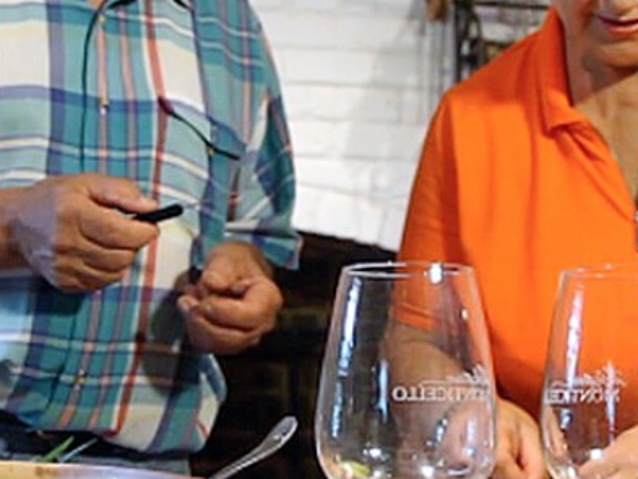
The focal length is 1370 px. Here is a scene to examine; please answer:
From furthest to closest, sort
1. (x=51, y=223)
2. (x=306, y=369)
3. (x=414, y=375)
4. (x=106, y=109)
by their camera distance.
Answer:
(x=306, y=369) > (x=106, y=109) > (x=51, y=223) > (x=414, y=375)

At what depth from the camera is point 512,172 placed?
1.48 meters

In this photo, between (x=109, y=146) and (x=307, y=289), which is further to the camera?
(x=307, y=289)

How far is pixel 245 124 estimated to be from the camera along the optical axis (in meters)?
1.84

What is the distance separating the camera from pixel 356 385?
0.69 m

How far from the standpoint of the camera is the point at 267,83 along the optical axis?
191 cm

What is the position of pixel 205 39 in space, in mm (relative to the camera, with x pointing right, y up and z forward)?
(-151, 266, 1824)

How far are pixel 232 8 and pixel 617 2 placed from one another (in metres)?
0.69

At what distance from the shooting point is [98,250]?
1.46 metres

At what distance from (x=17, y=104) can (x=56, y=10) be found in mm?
137

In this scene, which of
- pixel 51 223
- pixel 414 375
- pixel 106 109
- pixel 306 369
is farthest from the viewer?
pixel 306 369

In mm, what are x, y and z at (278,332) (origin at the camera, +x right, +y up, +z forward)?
(-94, -214, 3182)

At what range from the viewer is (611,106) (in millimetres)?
1461

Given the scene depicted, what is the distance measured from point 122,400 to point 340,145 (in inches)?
67.8

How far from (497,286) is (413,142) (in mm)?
1949

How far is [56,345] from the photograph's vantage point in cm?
162

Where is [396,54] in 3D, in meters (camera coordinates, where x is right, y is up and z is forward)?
(0.19, 0.46, 3.36)

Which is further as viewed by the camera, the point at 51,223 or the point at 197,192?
the point at 197,192

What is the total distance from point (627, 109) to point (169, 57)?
24.4 inches

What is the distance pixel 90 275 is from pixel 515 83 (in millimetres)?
515

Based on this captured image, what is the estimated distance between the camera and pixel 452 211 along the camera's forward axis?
152 cm

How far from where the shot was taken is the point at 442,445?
678mm

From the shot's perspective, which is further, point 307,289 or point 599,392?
point 307,289
